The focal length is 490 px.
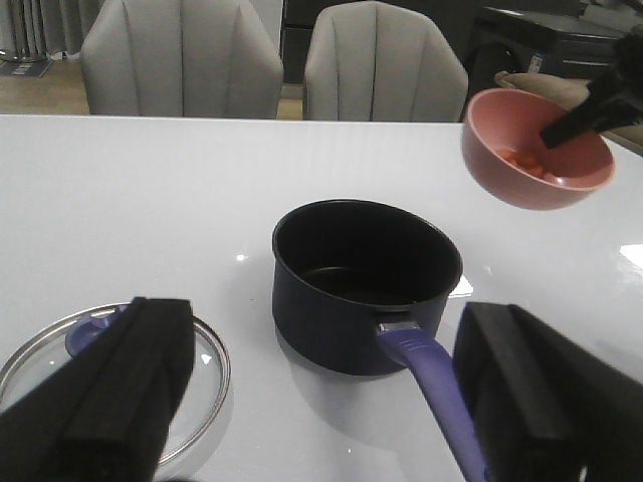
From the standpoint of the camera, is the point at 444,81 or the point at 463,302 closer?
the point at 463,302

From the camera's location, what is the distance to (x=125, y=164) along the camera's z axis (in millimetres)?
711

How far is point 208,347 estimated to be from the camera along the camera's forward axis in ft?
1.428

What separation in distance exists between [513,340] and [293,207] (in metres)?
0.571

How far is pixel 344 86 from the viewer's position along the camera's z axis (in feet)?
4.347

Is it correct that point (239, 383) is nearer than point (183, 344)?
No

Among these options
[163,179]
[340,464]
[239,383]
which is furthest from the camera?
[163,179]

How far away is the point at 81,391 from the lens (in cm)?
7.8

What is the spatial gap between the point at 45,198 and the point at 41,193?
1.4 cm

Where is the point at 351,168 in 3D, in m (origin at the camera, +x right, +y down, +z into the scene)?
(0.046, -0.084, 0.791)

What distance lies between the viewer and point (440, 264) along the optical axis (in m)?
0.457

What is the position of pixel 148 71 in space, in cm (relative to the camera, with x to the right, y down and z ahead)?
(-41.5, -35.6, 119.1)

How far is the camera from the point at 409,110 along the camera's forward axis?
139.0 centimetres

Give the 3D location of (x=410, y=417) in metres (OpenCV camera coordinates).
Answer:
(0.070, 0.157, 0.397)

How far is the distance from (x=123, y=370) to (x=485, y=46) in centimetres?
227.4

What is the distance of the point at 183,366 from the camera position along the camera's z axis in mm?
101

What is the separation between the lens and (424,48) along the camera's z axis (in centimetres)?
134.4

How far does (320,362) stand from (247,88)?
37.18 inches

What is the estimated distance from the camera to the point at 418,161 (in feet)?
2.777

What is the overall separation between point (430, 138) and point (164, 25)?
0.700 meters

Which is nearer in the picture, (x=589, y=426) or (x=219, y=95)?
(x=589, y=426)

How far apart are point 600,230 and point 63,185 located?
72.6 centimetres

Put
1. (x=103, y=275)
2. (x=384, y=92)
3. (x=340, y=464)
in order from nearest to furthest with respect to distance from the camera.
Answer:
(x=340, y=464), (x=103, y=275), (x=384, y=92)
